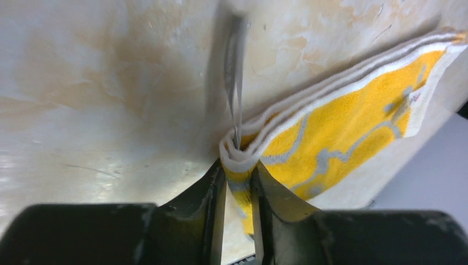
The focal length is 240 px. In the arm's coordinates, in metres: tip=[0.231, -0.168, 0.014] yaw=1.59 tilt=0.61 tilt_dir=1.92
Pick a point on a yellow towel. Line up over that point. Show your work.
Yellow towel: at (322, 131)
Going straight down, the gripper lands at: (231, 155)
Error right in the picture ~ 0.071 m
Error up in the picture ~ -0.001 m
Picture right, in the arm's axes = (cos(yaw), sin(yaw)) = (cos(1.59), sin(1.59)) = (-0.019, 1.000)
Picture up, in the arm's axes = (-sin(yaw), cos(yaw)) = (-1.000, -0.019)
Move = error right * picture right + error up * picture up = 0.071 * (-0.019, 1.000) + (-0.001) * (-1.000, -0.019) = (0.000, 0.071) m
Goal = tip + move = (0.231, -0.168) + (0.000, 0.071) = (0.231, -0.097) m
Length of the move = sqrt(0.000**2 + 0.071**2) = 0.071 m
Lined up to begin with (within 0.02 m)? 0.071 >= 0.02, so no
